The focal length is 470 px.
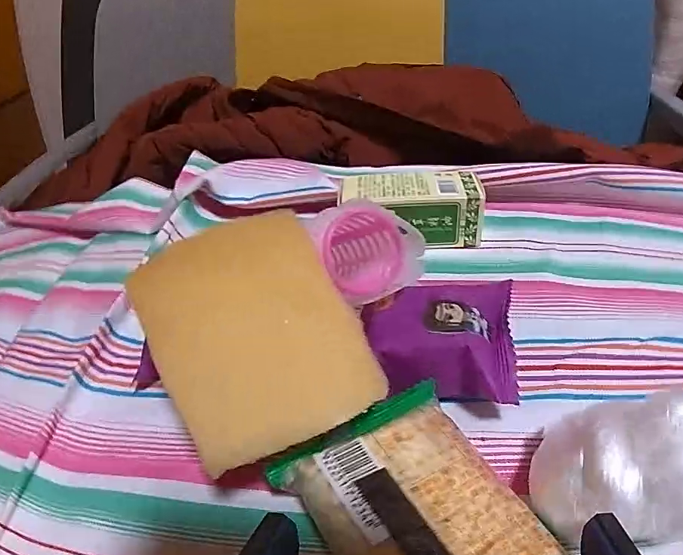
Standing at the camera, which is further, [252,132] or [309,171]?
[252,132]

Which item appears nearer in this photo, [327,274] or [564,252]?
[327,274]

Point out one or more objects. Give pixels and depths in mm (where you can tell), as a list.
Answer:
- yellow sponge (252, 342): 122 mm
- green box (418, 202): 224 mm
- pink round case (366, 251): 156 mm
- rust-brown garment (350, 123): 427 mm
- clear plastic ball (649, 467)
- purple snack packet (449, 342): 143 mm

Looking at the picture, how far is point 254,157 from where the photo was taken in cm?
44.1

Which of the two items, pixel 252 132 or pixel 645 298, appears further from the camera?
pixel 252 132

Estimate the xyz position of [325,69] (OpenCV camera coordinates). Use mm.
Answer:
(-45, -383, 794)

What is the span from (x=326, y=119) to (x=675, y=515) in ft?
1.400

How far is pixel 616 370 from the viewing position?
157 mm

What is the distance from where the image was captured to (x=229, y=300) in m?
0.126

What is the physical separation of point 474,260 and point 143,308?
15.8cm

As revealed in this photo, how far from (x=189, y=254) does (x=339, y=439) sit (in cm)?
6.9

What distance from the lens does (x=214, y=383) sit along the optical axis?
0.389 ft

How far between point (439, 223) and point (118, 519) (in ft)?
0.633

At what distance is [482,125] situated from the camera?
392mm

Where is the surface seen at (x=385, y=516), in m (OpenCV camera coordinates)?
(0.010, 0.060, 0.106)

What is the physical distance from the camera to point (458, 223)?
0.229m

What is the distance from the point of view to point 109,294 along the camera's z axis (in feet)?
0.800

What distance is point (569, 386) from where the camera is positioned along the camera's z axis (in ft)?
0.508
